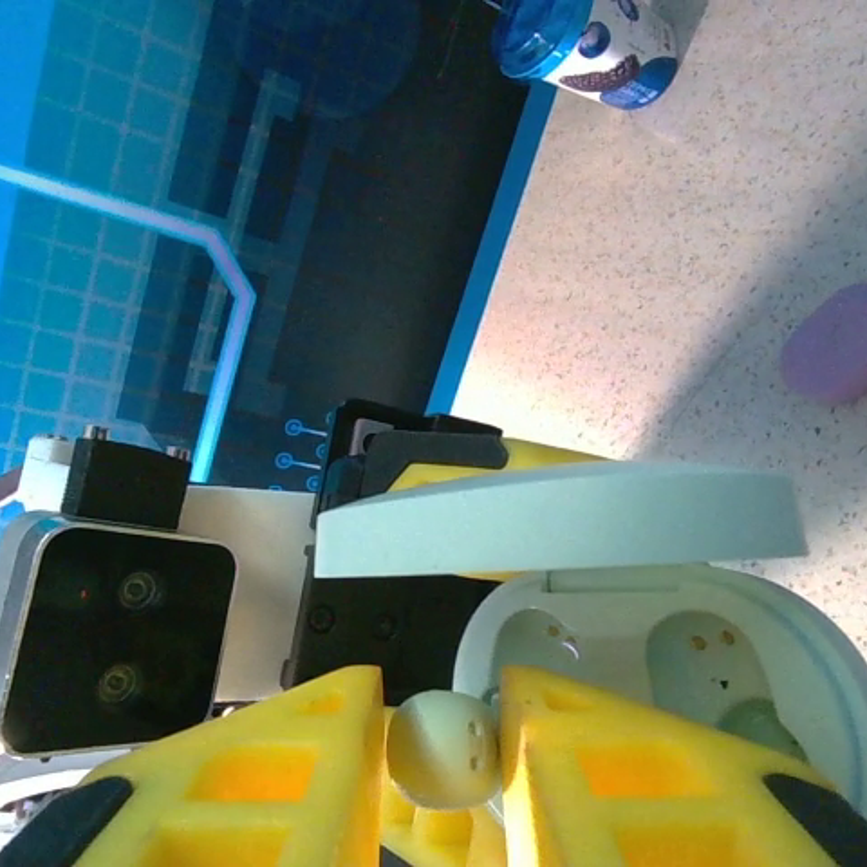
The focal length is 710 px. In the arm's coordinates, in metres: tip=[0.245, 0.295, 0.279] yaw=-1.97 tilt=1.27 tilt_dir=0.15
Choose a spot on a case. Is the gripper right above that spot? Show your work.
Case: at (837, 678)
Where the gripper would land: (442, 703)
Error right in the picture ≈ 0.037 m
Error up in the picture ≈ -0.001 m
Picture right, in the arm's axes = (cos(yaw), sin(yaw)) = (cos(-1.97), sin(-1.97)) = (-0.389, -0.921)
Picture up, in the arm's axes = (-sin(yaw), cos(yaw)) = (0.921, -0.389)
Move = error right × picture right + error up × picture up = 0.037 × (-0.389, -0.921) + (-0.001) × (0.921, -0.389) = (-0.015, -0.034) m
Goal = tip + move = (0.245, 0.295) + (-0.015, -0.034) = (0.230, 0.261) m
Length of the move = √((-0.015)² + (-0.034)²) = 0.037 m
Lined up (within 0.02 m)? 0.037 ≥ 0.02, so no
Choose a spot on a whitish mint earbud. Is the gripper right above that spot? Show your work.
Whitish mint earbud: at (441, 748)
Where the gripper would land: (442, 703)
Error right in the picture ≈ 0.006 m
Error up in the picture ≈ -0.006 m
Picture right, in the arm's axes = (cos(yaw), sin(yaw)) = (cos(-1.97), sin(-1.97)) = (-0.389, -0.921)
Picture up, in the arm's axes = (-sin(yaw), cos(yaw)) = (0.921, -0.389)
Move = error right × picture right + error up × picture up = 0.006 × (-0.389, -0.921) + (-0.006) × (0.921, -0.389) = (-0.008, -0.003) m
Goal = tip + move = (0.245, 0.295) + (-0.008, -0.003) = (0.237, 0.292) m
Length of the move = √((-0.008)² + (-0.003)²) = 0.009 m
Lined up (within 0.02 m)? 0.009 < 0.02, so yes
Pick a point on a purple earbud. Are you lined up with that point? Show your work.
Purple earbud: at (849, 344)
Where the gripper would land: (442, 703)
Error right in the picture ≈ -0.046 m (measured parallel to the ground, though from here the point appears right of the landing spot)
Error up in the picture ≈ 0.173 m
Picture right, in the arm's axes = (cos(yaw), sin(yaw)) = (cos(-1.97), sin(-1.97)) = (-0.389, -0.921)
Picture up, in the arm's axes = (-sin(yaw), cos(yaw)) = (0.921, -0.389)
Move = error right × picture right + error up × picture up = -0.046 × (-0.389, -0.921) + 0.173 × (0.921, -0.389) = (0.177, -0.025) m
Goal = tip + move = (0.245, 0.295) + (0.177, -0.025) = (0.422, 0.270) m
Length of the move = √(0.177² + (-0.025)²) = 0.179 m
Lined up (within 0.02 m)? 0.179 ≥ 0.02, so no
